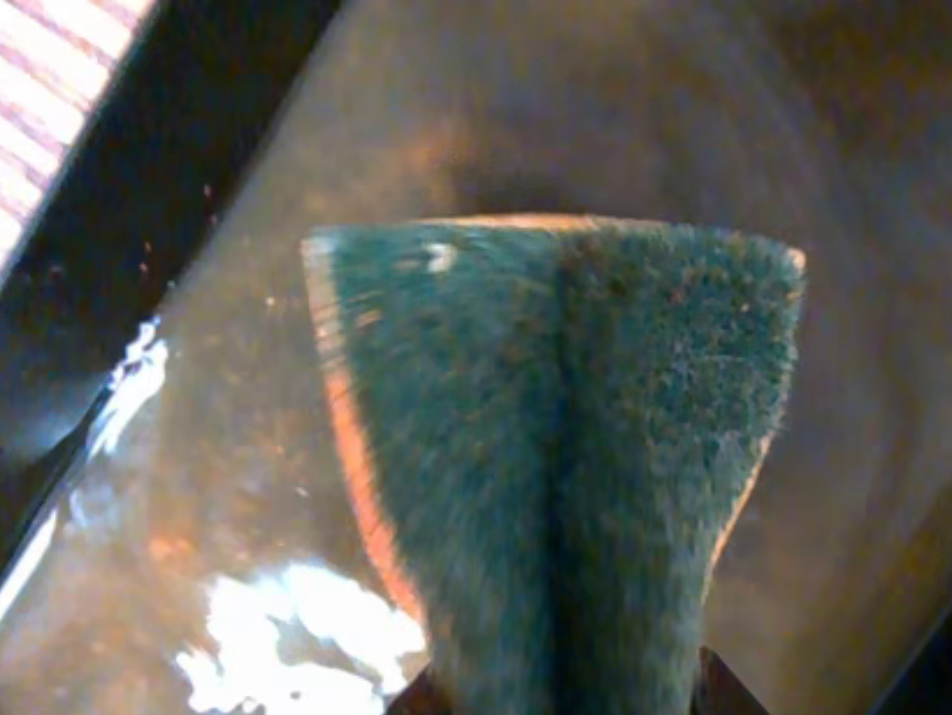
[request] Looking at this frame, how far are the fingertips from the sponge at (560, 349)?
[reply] roughly 4.3cm
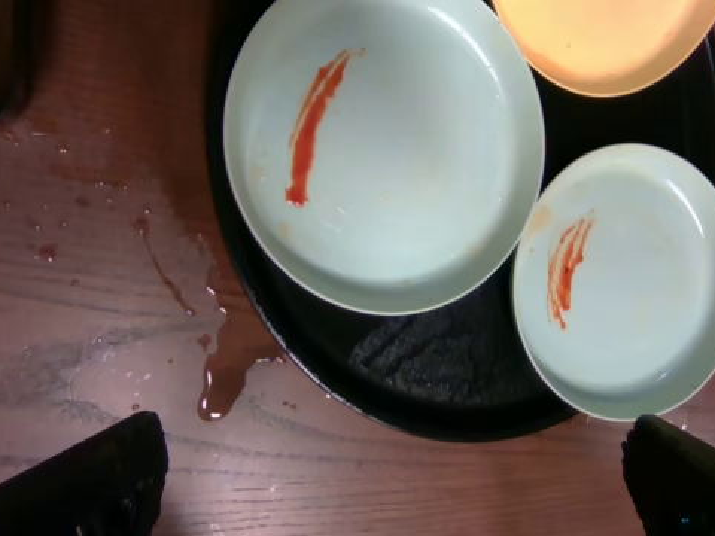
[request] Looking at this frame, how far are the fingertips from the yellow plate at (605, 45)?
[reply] roughly 31.2cm
